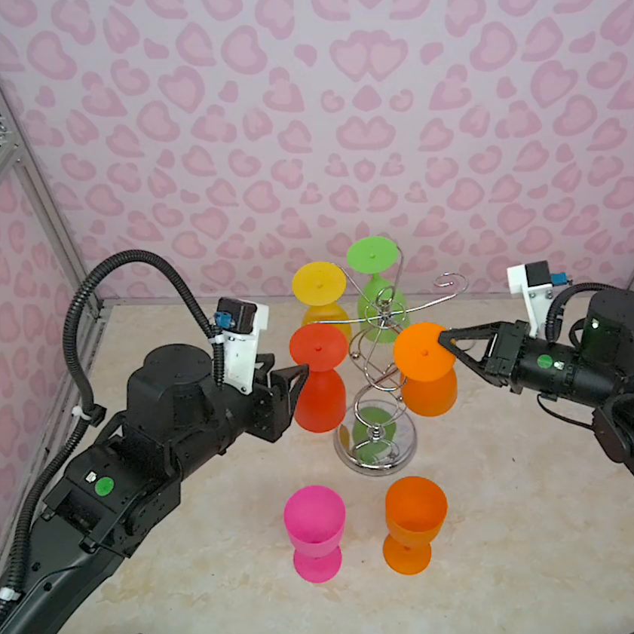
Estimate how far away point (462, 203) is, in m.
1.09
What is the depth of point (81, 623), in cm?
82.1
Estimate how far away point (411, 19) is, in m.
0.85
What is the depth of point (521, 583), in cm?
85.4
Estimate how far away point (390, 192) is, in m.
1.07
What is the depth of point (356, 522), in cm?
91.3
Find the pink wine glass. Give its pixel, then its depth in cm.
(314, 516), 82.7 cm
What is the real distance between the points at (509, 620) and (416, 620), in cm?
13.6
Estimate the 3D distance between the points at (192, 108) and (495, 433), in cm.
77.0
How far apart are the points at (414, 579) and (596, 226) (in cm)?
76.8
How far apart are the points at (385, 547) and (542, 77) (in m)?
0.79
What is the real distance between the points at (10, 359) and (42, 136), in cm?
39.0
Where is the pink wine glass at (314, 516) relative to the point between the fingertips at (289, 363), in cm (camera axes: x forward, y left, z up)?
16.3, -2.4, -22.8
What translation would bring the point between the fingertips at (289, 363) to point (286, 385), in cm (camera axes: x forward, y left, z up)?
-8.0, -0.3, -2.0
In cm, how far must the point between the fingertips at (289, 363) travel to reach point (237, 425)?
13.1
